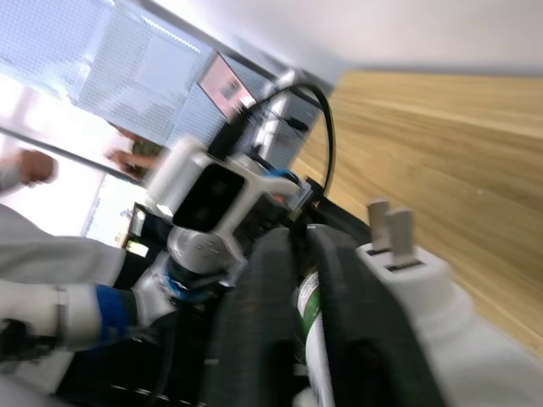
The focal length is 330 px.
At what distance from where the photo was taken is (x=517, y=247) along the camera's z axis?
0.991ft

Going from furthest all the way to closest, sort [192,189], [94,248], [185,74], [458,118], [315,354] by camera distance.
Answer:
1. [185,74]
2. [94,248]
3. [458,118]
4. [192,189]
5. [315,354]

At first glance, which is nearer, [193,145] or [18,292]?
[193,145]

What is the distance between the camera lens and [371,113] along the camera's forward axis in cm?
59.2

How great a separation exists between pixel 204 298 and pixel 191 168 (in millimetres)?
227

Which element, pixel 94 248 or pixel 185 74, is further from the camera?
pixel 185 74

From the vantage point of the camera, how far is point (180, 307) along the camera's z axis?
36.0 cm

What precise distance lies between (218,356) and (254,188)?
0.440 feet

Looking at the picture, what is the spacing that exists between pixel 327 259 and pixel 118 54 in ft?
4.580

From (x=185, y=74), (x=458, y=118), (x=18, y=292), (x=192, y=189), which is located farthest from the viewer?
(x=185, y=74)

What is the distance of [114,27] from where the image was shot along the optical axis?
1.149 meters

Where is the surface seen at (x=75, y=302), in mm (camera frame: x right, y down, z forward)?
(-193, 97, 321)

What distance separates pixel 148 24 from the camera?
1138mm

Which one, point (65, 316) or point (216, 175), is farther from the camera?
point (65, 316)

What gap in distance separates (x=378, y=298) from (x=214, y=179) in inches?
4.78

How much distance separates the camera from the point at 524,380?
0.081 metres

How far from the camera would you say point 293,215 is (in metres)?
0.192

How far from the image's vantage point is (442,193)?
39.4 centimetres

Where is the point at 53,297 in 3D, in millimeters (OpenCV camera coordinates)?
(-209, 90, 314)

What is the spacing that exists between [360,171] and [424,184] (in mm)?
142

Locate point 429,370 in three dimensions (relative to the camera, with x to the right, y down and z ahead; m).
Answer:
(0.029, 0.031, 0.060)

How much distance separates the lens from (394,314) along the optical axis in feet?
0.225

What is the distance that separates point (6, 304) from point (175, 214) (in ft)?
0.765
